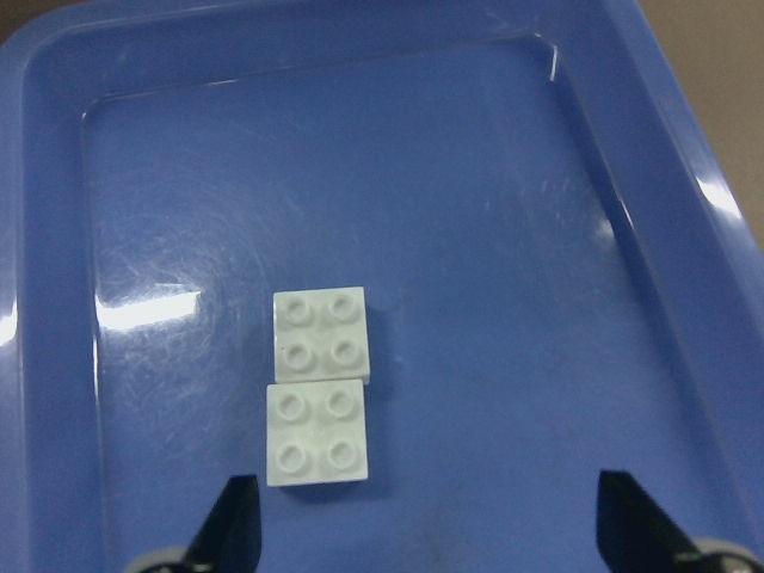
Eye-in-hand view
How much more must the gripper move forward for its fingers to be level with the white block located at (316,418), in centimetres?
Close to 2.3 centimetres.
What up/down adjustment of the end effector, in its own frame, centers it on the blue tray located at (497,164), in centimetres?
It's 10.1 centimetres up in the gripper's frame.
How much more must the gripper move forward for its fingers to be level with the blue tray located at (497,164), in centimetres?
Close to 9.1 centimetres.
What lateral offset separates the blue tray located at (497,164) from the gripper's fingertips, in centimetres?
From here, 3.6 centimetres to the right.
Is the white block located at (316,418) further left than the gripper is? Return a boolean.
true
